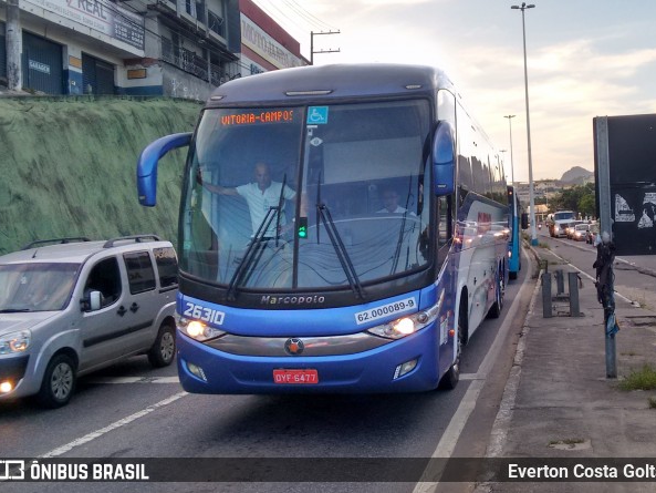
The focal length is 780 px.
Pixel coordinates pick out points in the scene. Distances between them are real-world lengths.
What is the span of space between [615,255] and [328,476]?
15.2 feet

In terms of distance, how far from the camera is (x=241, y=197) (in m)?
7.28

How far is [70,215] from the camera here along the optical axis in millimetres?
22711

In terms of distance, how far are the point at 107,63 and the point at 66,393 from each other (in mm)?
33280

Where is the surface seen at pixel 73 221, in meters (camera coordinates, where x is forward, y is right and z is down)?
(22.69, -7.38, -0.74)

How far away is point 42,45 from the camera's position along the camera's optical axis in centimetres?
3318

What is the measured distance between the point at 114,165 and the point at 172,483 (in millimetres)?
22444

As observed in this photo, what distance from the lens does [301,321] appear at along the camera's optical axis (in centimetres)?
674

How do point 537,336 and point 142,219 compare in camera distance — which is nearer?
point 537,336

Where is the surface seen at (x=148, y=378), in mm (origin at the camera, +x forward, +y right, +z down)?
(10985, -2518, 1850)

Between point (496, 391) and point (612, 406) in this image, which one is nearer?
point (612, 406)

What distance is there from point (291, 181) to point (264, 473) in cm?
260

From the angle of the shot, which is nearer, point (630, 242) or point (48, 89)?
point (630, 242)

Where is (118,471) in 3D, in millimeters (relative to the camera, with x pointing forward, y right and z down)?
(6462, -1728, 1856)

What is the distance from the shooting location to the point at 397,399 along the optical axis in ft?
28.8

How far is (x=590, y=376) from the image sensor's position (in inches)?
358

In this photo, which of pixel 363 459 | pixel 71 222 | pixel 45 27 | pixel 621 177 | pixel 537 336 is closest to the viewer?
pixel 363 459

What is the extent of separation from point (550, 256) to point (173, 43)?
973 inches

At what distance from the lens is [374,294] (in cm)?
678

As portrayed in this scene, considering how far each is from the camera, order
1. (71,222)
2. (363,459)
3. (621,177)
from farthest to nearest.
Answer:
(71,222)
(621,177)
(363,459)

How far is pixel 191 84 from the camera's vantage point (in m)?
46.8

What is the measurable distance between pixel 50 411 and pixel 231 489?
412cm

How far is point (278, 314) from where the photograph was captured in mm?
6789
